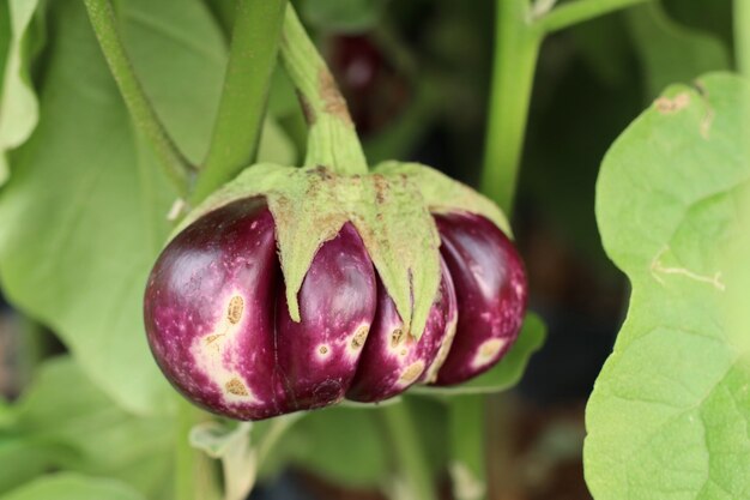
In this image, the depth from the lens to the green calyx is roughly 44.0 centimetres.
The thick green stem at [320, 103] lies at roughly 47.2 centimetres from the camera.
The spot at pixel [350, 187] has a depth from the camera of 44.6 centimetres.
